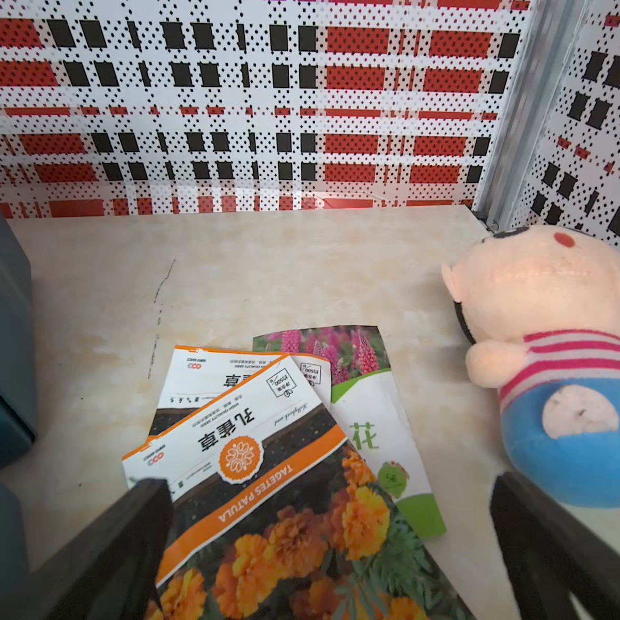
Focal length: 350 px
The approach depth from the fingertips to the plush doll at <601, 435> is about 5.7 cm.
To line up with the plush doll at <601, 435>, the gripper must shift right.
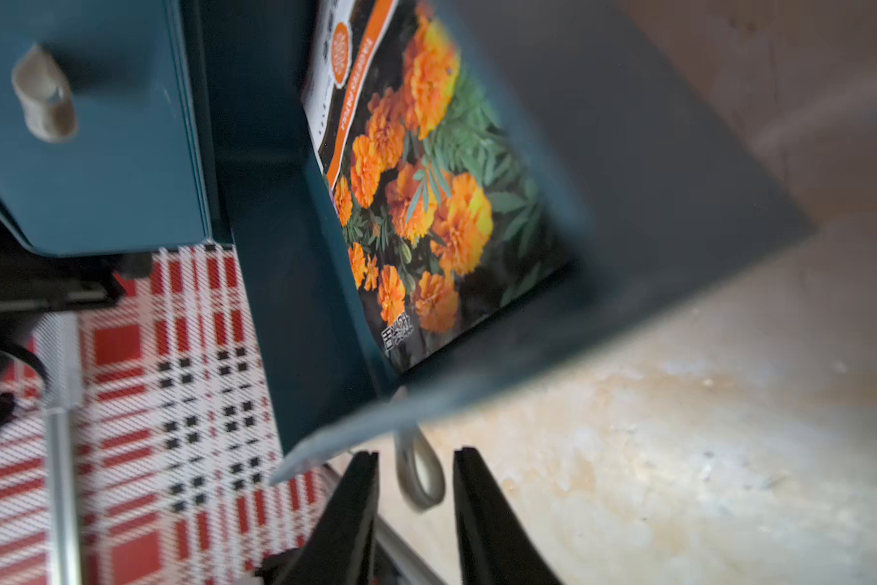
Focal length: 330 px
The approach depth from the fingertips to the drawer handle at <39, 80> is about 5.0 cm.
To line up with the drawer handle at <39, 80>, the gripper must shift left.
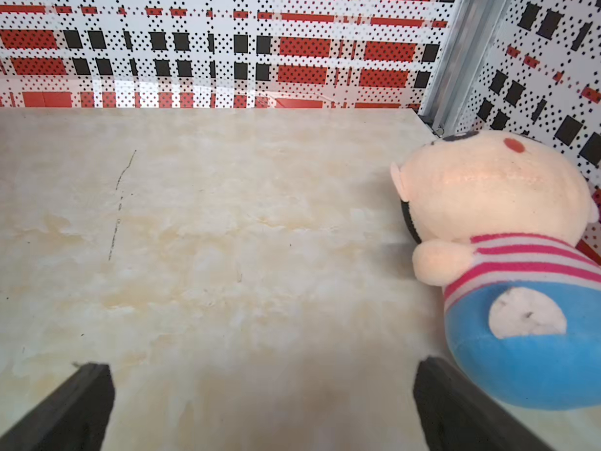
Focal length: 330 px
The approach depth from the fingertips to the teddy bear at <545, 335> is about 4.9 cm.
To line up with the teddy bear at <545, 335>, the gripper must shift right.
